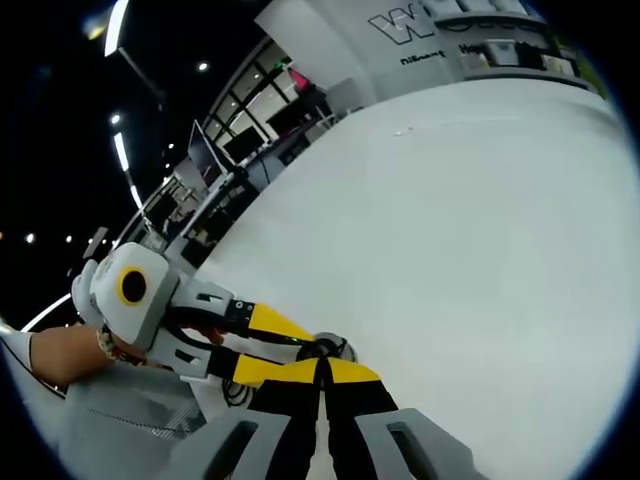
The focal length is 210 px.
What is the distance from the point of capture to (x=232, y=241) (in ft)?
1.582

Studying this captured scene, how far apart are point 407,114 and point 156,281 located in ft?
2.095

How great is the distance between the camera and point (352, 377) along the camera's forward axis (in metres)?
0.082

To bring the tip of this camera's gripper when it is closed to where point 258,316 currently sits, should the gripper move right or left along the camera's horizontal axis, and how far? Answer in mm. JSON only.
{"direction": "left", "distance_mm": 49}

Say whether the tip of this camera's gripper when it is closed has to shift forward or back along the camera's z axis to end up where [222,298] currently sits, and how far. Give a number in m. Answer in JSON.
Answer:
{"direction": "forward", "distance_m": 0.024}

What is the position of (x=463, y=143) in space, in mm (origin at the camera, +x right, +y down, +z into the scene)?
(209, -165, 230)

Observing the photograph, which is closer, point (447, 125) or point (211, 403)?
point (211, 403)

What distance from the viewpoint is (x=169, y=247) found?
2.884 meters

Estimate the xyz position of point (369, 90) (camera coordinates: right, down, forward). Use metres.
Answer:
(0.472, -1.655, 1.622)

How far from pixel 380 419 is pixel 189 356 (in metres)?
0.139

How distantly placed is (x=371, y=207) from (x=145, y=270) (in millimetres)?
243

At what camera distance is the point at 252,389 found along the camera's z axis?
161 millimetres

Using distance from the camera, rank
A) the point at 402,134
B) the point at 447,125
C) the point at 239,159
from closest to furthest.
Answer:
1. the point at 447,125
2. the point at 402,134
3. the point at 239,159

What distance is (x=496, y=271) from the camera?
0.112 m

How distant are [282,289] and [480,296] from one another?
0.199m

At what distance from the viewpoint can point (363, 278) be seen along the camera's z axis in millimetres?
182

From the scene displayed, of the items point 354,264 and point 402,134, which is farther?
point 402,134

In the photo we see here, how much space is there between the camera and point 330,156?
50.6 centimetres

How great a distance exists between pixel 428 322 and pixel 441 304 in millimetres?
16

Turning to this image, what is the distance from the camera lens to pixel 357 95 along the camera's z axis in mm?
1720

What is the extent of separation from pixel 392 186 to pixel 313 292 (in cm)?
16.8

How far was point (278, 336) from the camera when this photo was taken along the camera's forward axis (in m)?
0.139

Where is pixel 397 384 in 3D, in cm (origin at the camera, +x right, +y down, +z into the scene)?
(4.6, 8.0, 10.7)

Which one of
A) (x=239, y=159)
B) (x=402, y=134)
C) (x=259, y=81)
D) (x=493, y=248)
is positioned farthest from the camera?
(x=259, y=81)

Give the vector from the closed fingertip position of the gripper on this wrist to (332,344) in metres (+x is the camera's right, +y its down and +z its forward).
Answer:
(0.002, -0.002, 0.006)

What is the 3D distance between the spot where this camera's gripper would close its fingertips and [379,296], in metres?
0.061

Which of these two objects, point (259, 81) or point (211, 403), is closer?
point (211, 403)
